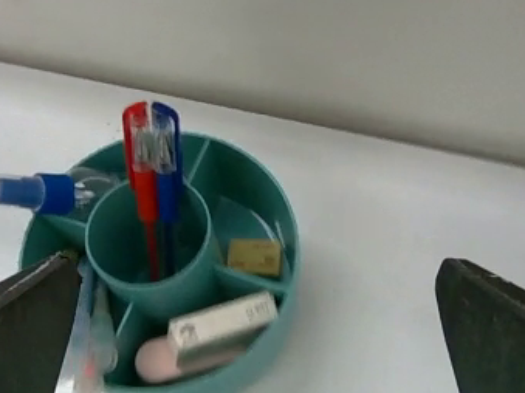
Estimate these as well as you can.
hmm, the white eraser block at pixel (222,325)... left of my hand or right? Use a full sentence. Relative to my fingers, the white eraser block at pixel (222,325) is on my left.
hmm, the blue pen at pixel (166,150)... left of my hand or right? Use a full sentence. Aligning the TCP with the blue pen at pixel (166,150) requires a shift to the left.
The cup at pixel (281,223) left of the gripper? No.
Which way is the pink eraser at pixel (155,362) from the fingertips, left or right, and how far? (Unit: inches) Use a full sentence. Lining my fingers up with the pink eraser at pixel (155,362) takes a sideways move of 1.9 inches to the left.
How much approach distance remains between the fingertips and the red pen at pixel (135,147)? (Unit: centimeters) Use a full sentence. Moving straight along its axis, the tool tip reaches the level of the red pen at pixel (135,147) after 11.6 centimeters.
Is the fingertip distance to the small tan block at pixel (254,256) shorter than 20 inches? Yes.
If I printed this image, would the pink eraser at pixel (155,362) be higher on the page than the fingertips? No.
